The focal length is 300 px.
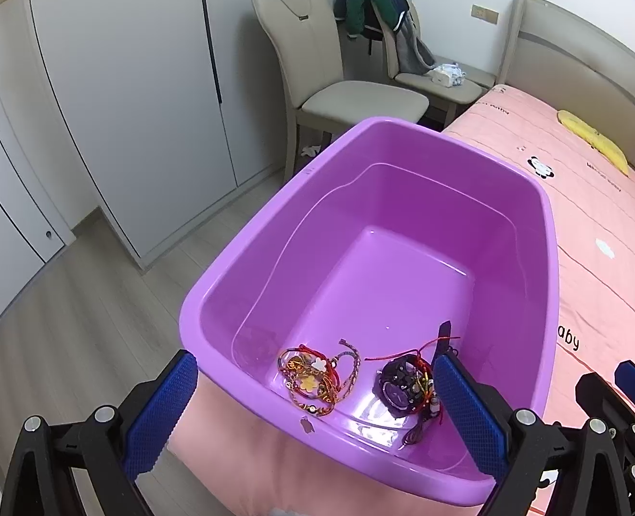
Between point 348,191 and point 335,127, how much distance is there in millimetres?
636

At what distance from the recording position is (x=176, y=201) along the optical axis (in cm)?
101.4

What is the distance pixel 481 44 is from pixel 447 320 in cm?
189.0

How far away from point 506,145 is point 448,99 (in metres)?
0.467

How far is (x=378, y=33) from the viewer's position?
1.044 metres

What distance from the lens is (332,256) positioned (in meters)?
0.392

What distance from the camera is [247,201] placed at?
1271 mm

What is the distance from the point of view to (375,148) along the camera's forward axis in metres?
0.367

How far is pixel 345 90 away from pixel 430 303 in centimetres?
90.1

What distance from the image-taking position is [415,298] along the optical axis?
0.396 m

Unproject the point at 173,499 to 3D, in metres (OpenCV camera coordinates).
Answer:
(-0.435, 0.719, 0.583)

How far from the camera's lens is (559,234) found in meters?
0.493

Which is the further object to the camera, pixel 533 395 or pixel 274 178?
pixel 274 178

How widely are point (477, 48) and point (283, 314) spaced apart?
2002 mm

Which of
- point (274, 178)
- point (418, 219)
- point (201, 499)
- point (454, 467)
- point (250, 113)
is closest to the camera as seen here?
point (454, 467)

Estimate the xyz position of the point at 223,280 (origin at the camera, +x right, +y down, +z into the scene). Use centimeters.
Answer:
(-6.5, 1.5, 19.9)

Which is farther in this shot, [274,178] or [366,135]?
[274,178]

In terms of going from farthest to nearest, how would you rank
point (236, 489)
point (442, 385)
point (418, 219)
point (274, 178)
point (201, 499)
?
point (274, 178), point (201, 499), point (418, 219), point (236, 489), point (442, 385)

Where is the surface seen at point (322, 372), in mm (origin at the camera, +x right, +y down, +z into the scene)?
(6, 133, 328)

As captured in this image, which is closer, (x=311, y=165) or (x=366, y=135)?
(x=311, y=165)

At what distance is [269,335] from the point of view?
0.984ft

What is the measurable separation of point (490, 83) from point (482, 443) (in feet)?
5.974

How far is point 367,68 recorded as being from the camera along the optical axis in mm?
1435
